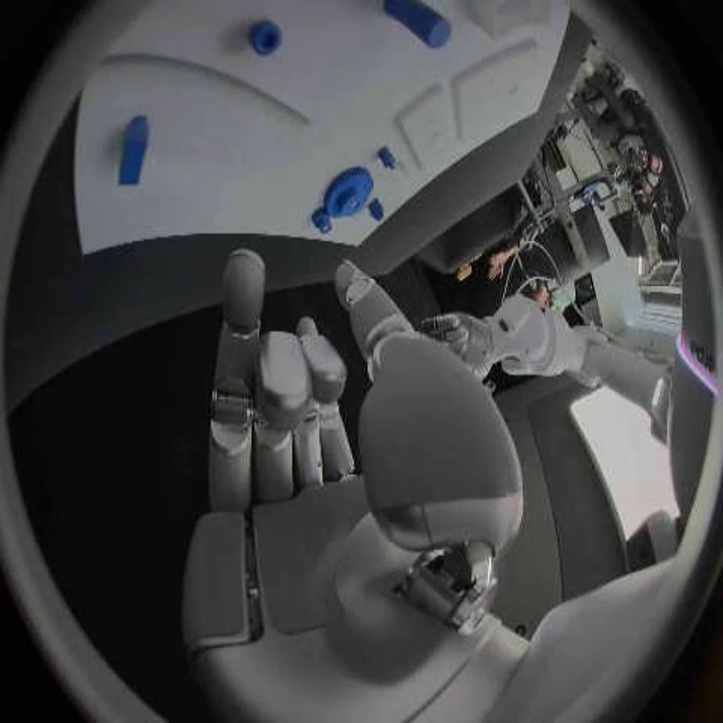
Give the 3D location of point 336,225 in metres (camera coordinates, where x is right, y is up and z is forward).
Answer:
(-0.026, 0.153, 0.261)

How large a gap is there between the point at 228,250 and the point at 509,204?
1.49m

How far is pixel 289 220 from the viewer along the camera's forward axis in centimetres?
19.7

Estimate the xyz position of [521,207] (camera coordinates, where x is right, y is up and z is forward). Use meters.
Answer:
(1.026, 0.760, 0.861)

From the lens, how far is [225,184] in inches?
4.33

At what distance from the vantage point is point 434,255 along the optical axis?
1.18 metres

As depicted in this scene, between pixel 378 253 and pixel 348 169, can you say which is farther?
pixel 378 253

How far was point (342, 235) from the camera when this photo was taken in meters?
0.30

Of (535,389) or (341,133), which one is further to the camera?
(535,389)

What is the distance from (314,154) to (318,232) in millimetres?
119

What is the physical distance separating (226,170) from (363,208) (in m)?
0.20

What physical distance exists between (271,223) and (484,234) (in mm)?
1417

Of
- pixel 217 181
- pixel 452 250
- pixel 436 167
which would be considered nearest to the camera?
pixel 217 181

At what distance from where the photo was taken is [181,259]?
0.465 feet

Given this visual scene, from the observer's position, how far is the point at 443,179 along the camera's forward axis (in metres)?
0.29

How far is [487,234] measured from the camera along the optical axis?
1.08 meters

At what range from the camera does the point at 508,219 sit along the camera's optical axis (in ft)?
3.13

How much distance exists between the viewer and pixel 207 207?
0.379 ft

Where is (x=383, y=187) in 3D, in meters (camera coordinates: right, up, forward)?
(0.037, 0.184, 0.230)

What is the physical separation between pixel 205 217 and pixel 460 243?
148.4 centimetres

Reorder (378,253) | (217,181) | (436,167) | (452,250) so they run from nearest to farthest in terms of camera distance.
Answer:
(217,181) → (436,167) → (378,253) → (452,250)

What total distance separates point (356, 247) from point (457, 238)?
46.65 inches

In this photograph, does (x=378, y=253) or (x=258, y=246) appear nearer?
(x=258, y=246)
